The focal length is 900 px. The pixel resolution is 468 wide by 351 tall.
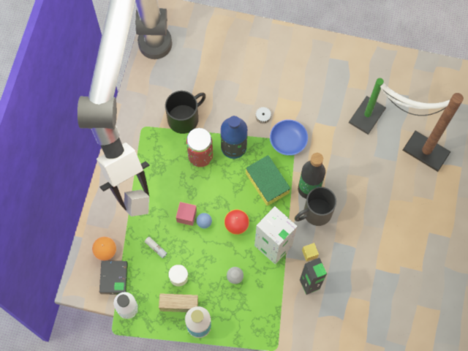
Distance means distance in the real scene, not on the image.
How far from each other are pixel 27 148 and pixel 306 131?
0.747 metres

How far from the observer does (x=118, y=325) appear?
2246 millimetres

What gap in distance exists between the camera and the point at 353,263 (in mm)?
2301

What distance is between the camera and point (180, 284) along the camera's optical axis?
2258 mm

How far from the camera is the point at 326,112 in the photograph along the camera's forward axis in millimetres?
2439

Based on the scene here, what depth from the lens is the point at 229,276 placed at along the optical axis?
88.68 inches

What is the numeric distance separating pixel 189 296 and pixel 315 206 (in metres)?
0.410

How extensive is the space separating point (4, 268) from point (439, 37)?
1960mm

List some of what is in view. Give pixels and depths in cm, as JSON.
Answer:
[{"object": "box", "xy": [313, 276], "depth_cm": 210.6}]

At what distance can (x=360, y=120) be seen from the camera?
241.6 cm

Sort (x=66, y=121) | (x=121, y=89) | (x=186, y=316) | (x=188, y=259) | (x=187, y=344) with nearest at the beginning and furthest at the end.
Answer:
(x=186, y=316) < (x=188, y=259) < (x=121, y=89) < (x=66, y=121) < (x=187, y=344)

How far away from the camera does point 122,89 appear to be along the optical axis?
8.065 ft

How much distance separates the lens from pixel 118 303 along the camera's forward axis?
7.074ft

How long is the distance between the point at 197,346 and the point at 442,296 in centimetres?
110.4

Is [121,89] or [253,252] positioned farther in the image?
[121,89]

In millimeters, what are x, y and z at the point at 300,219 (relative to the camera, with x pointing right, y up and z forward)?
(170, -112, 2307)

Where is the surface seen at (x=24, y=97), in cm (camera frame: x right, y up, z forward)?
(-53.2, 19.8, 227.7)

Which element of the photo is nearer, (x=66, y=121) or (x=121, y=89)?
(x=121, y=89)
